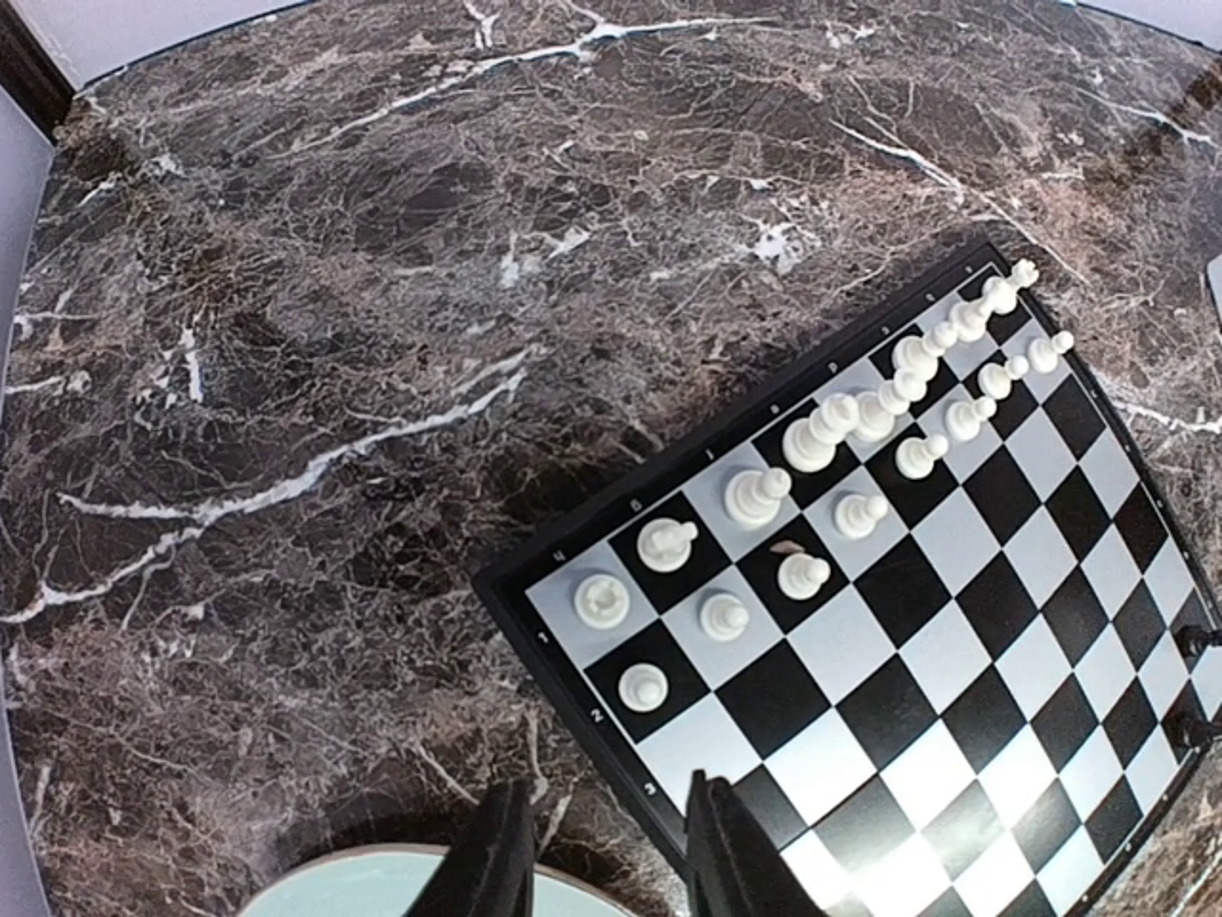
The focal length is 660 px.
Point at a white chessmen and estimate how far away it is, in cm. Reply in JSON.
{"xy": [663, 543], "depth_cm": 21.7}
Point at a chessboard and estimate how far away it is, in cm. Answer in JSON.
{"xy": [940, 730], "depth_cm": 20.7}
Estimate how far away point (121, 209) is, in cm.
27.5
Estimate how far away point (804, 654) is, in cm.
21.4
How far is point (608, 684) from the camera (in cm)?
21.0
